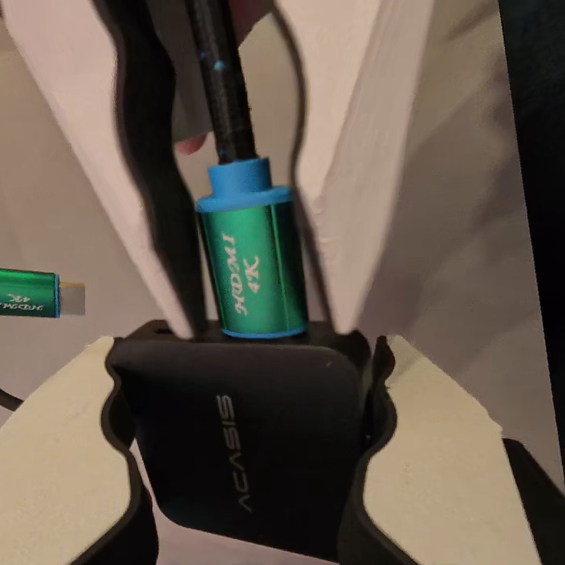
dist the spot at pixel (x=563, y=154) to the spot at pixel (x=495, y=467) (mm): 299
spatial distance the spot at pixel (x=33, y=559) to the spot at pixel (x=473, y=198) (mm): 292
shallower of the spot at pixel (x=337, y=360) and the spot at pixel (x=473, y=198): spot at pixel (x=337, y=360)
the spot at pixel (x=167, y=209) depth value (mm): 85
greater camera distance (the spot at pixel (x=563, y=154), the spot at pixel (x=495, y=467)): spot at pixel (x=563, y=154)
